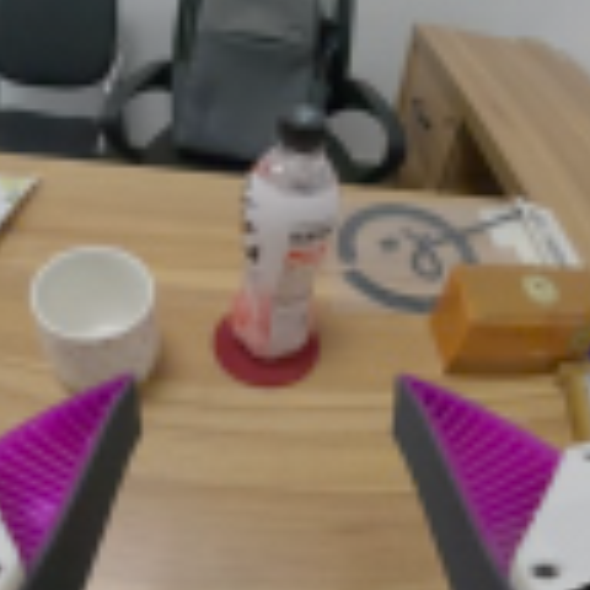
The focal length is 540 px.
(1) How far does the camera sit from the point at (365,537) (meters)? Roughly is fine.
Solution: 0.35 meters
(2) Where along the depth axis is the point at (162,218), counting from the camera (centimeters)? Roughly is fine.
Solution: 56 centimeters
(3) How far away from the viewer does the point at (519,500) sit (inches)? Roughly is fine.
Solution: 4 inches
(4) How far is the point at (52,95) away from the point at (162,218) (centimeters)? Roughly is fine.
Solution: 139 centimeters
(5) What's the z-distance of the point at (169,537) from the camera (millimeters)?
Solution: 332 millimeters
